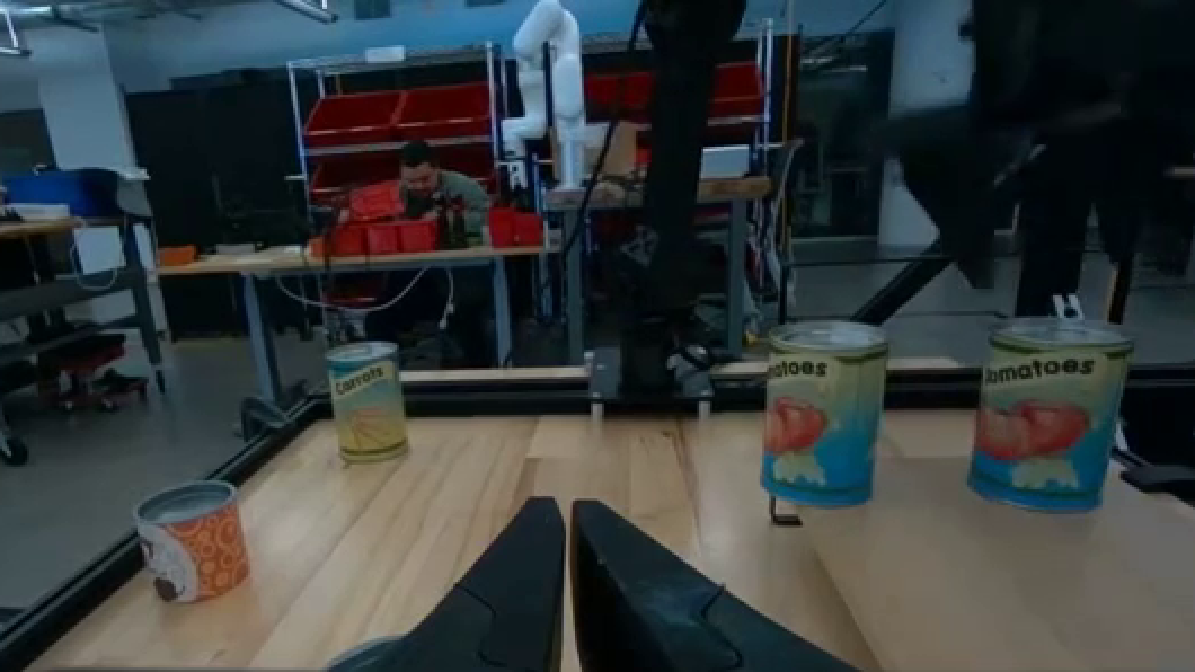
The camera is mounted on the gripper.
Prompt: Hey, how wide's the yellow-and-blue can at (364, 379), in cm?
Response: 6

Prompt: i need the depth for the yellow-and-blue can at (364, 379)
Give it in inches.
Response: 26

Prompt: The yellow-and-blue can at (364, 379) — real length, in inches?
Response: 4

